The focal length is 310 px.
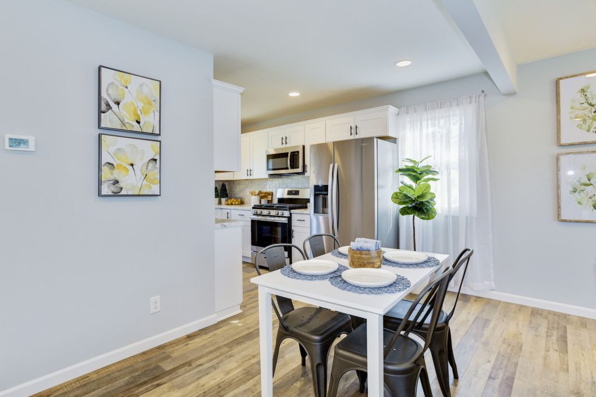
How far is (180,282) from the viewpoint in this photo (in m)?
2.65

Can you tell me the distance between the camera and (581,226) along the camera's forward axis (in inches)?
117

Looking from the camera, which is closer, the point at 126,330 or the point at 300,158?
the point at 126,330

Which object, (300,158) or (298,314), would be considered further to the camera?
(300,158)

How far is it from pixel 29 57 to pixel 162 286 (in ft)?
5.80

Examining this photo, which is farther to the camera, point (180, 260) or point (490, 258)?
point (490, 258)

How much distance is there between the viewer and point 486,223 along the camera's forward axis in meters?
3.41

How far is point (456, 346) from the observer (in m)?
2.41

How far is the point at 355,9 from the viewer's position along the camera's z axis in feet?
7.17

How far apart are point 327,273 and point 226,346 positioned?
1251 millimetres

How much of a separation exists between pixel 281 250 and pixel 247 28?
5.60 ft

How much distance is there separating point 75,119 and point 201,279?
1.56 meters

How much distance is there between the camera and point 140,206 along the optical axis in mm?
2395

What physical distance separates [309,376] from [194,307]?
1.22 meters

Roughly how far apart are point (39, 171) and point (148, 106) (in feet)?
2.75

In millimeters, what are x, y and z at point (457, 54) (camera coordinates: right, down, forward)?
(1489, -1345, 2941)

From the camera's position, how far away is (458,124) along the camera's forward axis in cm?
353

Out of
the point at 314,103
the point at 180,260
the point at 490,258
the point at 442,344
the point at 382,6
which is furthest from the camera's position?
the point at 314,103

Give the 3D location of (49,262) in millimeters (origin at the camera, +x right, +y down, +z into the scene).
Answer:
(-1563, 402, 1975)

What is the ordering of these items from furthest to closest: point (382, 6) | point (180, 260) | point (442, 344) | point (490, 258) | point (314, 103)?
point (314, 103), point (490, 258), point (180, 260), point (382, 6), point (442, 344)

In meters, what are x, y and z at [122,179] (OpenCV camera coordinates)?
(-1.26, -0.14, 2.26)

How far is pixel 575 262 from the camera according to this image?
3000mm

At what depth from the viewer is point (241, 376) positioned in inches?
81.1
